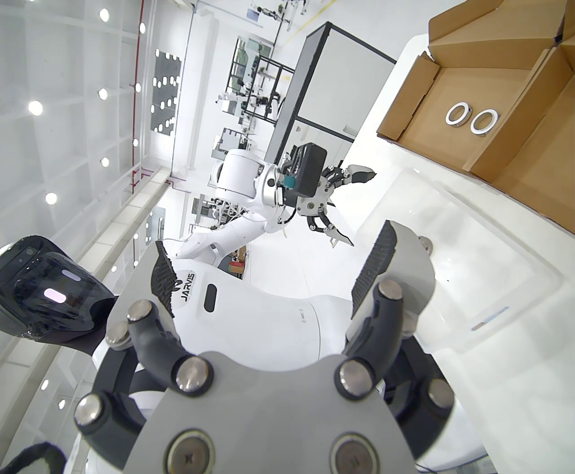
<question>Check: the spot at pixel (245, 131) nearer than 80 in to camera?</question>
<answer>no</answer>
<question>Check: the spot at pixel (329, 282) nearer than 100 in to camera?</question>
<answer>yes</answer>
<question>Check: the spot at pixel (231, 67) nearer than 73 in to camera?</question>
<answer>no</answer>
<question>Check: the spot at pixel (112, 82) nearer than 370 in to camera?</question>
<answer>yes</answer>
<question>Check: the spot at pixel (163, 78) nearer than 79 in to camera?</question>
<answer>no</answer>
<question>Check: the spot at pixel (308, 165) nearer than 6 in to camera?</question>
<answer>no</answer>
